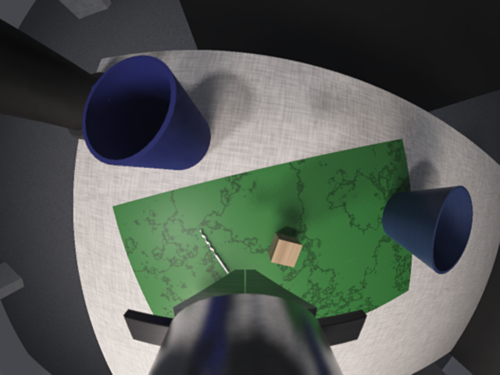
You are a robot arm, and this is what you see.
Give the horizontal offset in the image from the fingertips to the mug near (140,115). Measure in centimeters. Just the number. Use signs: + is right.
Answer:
-9.5
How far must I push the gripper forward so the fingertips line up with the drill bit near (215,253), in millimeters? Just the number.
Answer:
79
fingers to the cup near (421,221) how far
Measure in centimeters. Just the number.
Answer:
16.2
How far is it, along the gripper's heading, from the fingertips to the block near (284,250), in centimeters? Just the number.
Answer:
5.8
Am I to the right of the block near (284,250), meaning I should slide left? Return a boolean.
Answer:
false
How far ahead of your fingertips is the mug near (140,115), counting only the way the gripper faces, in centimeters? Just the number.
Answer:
4.5
